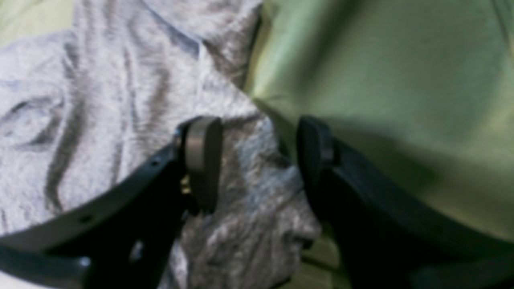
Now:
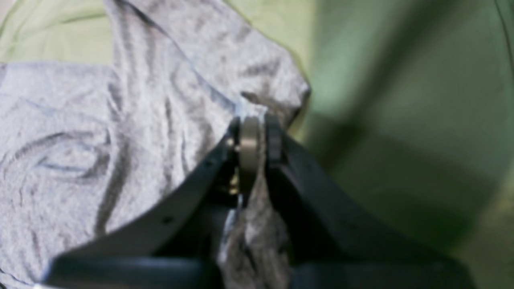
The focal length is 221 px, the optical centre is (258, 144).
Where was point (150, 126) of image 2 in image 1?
[108, 81]
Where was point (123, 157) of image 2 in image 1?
[77, 115]
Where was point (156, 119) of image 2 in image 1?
[115, 72]
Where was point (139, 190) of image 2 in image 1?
[94, 148]
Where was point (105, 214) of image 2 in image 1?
[57, 175]
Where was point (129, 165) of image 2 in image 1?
[86, 123]
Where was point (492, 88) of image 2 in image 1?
out of view
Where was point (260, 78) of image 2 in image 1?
[222, 14]
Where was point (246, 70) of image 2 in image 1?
[207, 7]
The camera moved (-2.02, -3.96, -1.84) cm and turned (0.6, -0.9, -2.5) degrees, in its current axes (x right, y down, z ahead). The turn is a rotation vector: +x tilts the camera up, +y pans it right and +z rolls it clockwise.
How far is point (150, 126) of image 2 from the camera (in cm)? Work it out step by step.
In image 1: (108, 81)
Lens distortion: small
Without the rotation = (108, 81) rotated by (-0.6, 0.9, 2.5) degrees = (116, 78)
Parallax in y = 78 − 126 = -48 px
Pixels from centre = 78 − 144 = -66 px
Depth = (focal length × move down − pixels from centre × move ahead) ÷ parallax = (221 × (-3.96) − (-66) × (-1.84)) ÷ (-48) = (-875.16 − 121.44) ÷ (-48) = -996.6 ÷ (-48) = 20.8 cm
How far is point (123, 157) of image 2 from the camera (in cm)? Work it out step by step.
In image 1: (77, 115)
Lens distortion: small
Without the rotation = (77, 115) rotated by (-0.6, 0.9, 2.5) degrees = (84, 110)
Parallax in y = 110 − 157 = -47 px
Pixels from centre = 110 − 144 = -34 px
Depth = (focal length × move down − pixels from centre × move ahead) ÷ parallax = (221 × (-3.96) − (-34) × (-1.84)) ÷ (-47) = (-875.16 − 62.56) ÷ (-47) = -937.72 ÷ (-47) = 20.0 cm
